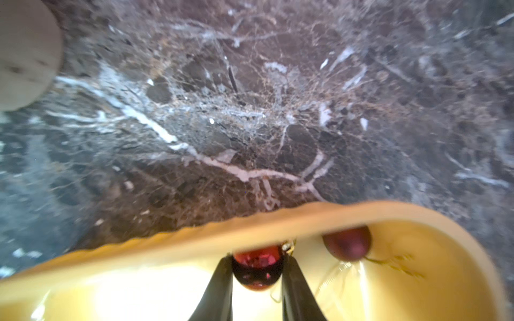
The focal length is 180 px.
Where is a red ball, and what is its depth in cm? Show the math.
Location: (348, 243)
Edges: (328, 250), (371, 240)
Apparent size = √((371 − 328)² + (250 − 240)²) = 44 px
Physical size ≈ 2.5 cm
Depth = focal length × physical size ÷ apparent size = 180 × 2.5 ÷ 44 = 10.2 cm
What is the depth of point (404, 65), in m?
0.136
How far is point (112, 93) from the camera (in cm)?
11.5
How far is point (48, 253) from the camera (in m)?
0.109
